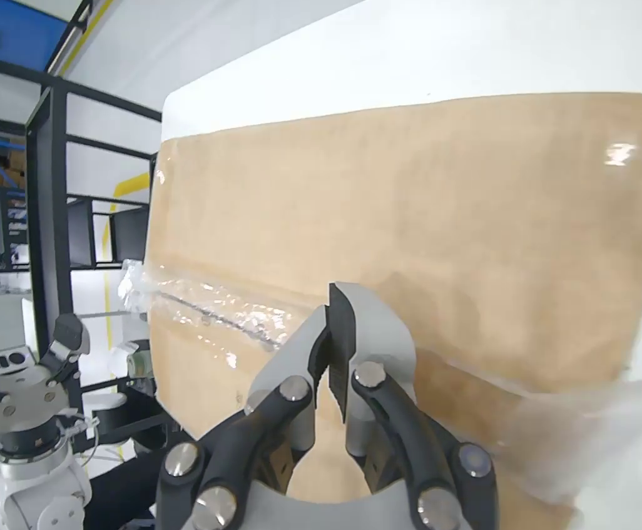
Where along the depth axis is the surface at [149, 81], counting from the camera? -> 182.5 centimetres.
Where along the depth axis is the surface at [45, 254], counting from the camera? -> 77.3 centimetres.
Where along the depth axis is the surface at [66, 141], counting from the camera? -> 62.6 centimetres.
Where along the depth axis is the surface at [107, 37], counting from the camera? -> 224.7 centimetres.
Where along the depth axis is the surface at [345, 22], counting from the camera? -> 34.7 centimetres.
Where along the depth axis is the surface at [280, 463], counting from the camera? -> 7.2 centimetres.
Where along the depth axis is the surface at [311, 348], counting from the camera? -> 9.4 centimetres.
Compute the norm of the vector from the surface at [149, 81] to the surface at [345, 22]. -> 195.5 centimetres.
